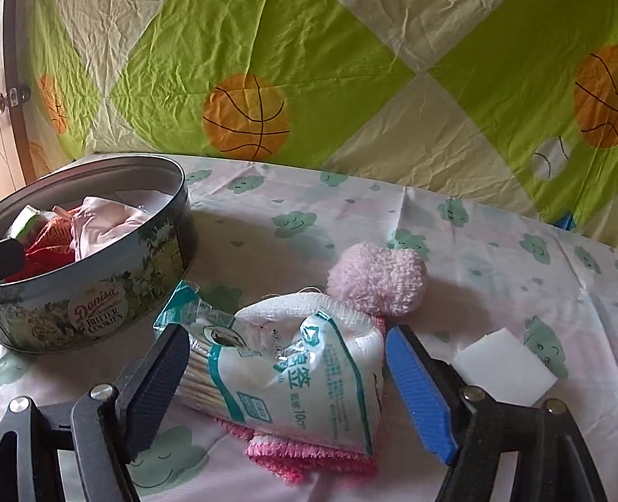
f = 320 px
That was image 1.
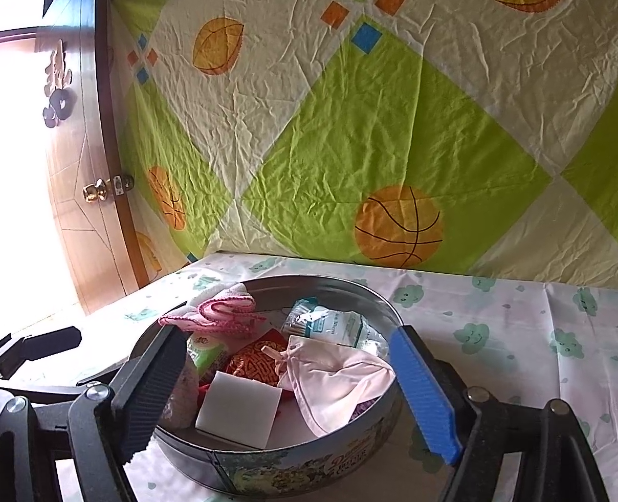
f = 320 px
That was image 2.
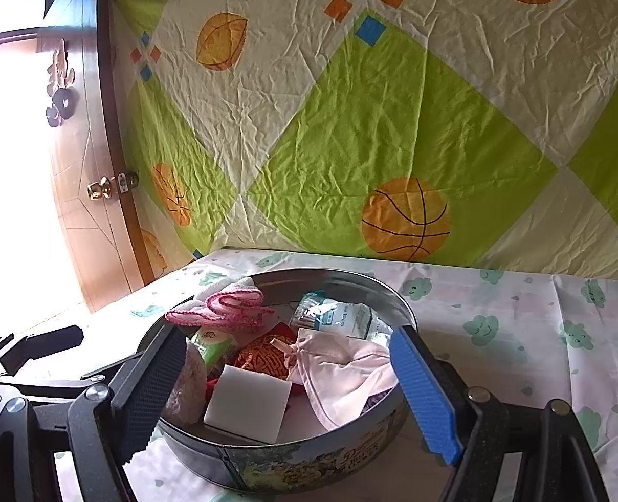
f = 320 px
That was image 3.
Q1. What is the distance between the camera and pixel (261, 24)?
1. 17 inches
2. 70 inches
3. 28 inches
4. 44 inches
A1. 1. 17 inches

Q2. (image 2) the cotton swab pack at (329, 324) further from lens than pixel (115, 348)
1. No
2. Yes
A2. 1. No

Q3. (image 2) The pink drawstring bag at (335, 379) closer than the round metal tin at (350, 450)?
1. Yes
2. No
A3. 2. No

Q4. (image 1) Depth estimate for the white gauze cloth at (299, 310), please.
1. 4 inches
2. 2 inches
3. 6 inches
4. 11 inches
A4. 3. 6 inches

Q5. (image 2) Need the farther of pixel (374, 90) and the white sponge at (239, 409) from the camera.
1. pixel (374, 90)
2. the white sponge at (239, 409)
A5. 1. pixel (374, 90)

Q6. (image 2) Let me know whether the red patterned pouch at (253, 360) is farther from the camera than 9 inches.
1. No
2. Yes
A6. 2. Yes

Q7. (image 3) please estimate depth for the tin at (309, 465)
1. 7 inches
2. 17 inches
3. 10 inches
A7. 1. 7 inches

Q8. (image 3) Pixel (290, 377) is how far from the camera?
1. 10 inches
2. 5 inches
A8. 1. 10 inches

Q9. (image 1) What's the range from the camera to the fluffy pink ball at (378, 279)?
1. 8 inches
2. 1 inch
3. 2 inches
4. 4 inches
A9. 1. 8 inches

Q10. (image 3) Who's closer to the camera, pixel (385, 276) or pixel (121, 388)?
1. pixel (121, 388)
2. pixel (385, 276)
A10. 1. pixel (121, 388)

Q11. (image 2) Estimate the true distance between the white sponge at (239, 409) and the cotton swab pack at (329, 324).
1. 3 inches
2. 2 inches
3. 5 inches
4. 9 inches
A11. 3. 5 inches

